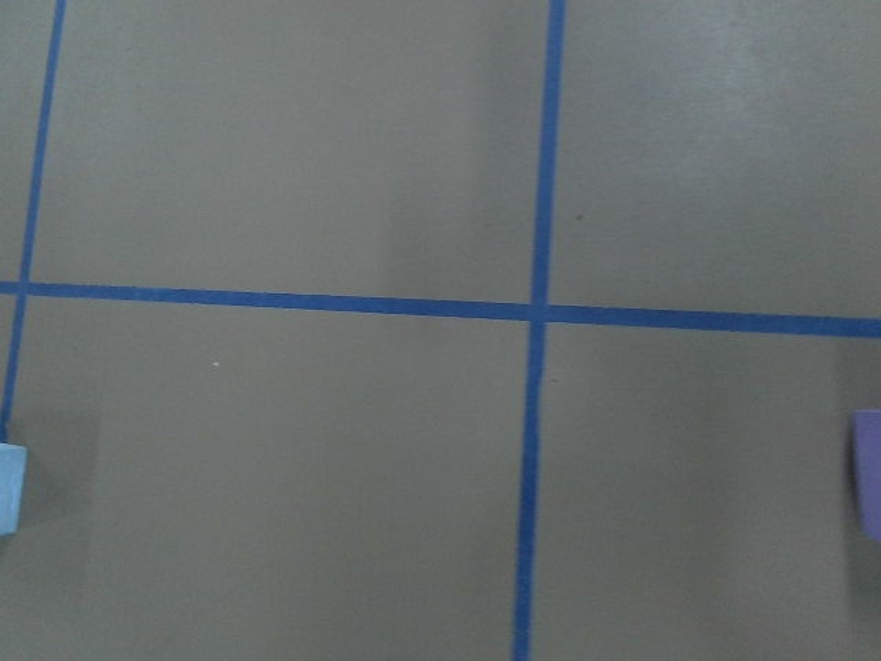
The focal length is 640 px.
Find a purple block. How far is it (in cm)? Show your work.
Location: (867, 420)
Edges: (867, 411), (867, 534)
Apparent size = 534 - 411 = 123 px
Actual size ≈ 6.0 cm
Depth = focal length · actual size / apparent size = 640 · 6.0 / 123 = 31.2 cm
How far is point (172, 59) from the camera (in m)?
0.470
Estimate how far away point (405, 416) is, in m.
0.385
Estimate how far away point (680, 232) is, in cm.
35.2
